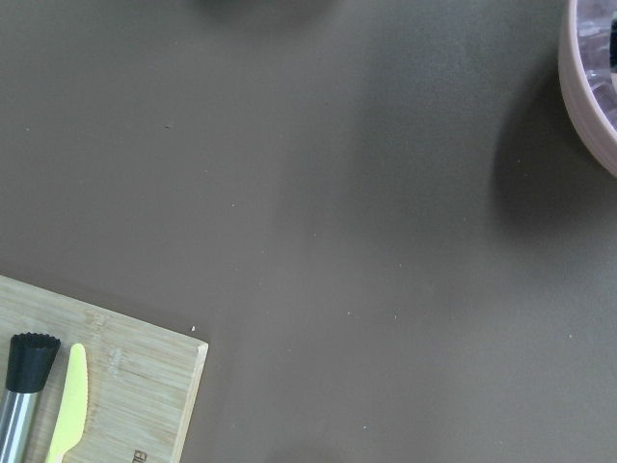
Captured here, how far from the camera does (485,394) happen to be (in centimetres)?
29.6

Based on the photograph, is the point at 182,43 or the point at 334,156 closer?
the point at 334,156

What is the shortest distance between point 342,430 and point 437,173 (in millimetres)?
192

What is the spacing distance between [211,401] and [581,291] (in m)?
0.27

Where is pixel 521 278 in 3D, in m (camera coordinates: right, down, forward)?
(0.141, 0.032, 0.298)

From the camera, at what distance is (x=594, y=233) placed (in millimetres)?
291

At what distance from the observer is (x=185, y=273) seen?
1.126ft

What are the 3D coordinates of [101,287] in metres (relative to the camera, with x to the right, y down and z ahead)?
(-0.166, 0.046, 0.355)

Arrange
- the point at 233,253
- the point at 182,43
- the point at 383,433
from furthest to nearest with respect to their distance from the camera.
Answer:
the point at 182,43
the point at 233,253
the point at 383,433

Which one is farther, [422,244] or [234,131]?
[234,131]

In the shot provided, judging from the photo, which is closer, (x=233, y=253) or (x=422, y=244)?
(x=422, y=244)

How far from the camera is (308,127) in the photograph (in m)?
0.33

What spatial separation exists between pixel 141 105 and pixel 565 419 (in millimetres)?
383

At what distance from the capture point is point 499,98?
0.31 meters

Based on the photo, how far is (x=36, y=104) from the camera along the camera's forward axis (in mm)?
382

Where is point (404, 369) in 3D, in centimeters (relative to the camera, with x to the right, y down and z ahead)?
(6.5, 9.6, 30.7)

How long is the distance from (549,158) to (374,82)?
132 millimetres

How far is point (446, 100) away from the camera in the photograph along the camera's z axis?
31.6 cm

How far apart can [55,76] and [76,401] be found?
0.27 m

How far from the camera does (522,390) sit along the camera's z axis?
0.29 meters

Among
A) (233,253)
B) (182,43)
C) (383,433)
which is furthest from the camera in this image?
(182,43)

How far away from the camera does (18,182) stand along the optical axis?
0.38 meters

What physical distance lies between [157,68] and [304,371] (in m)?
0.27
